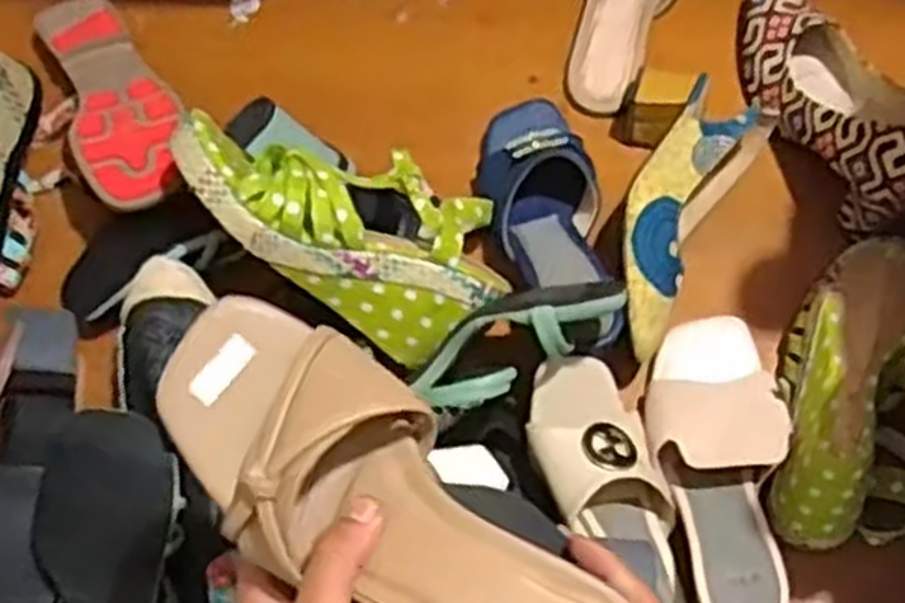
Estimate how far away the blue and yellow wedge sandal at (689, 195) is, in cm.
75.1
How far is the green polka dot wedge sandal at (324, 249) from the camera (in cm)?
70.1
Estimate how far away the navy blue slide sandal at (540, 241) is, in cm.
74.6
